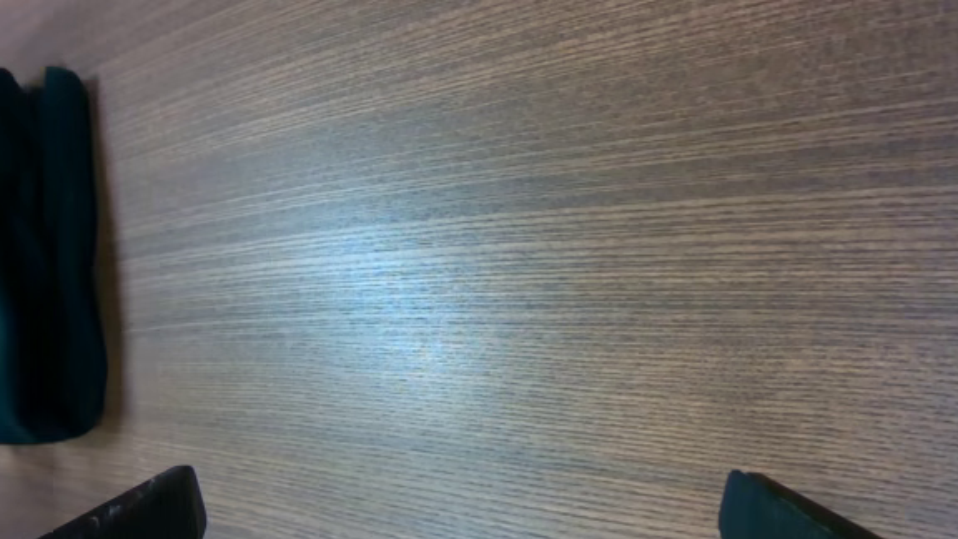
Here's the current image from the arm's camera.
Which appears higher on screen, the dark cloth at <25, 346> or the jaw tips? the dark cloth at <25, 346>
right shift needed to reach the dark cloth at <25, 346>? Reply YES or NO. NO
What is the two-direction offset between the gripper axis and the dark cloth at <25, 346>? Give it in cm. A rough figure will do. left 29, down 10
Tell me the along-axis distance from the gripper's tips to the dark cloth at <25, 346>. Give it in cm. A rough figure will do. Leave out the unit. 23
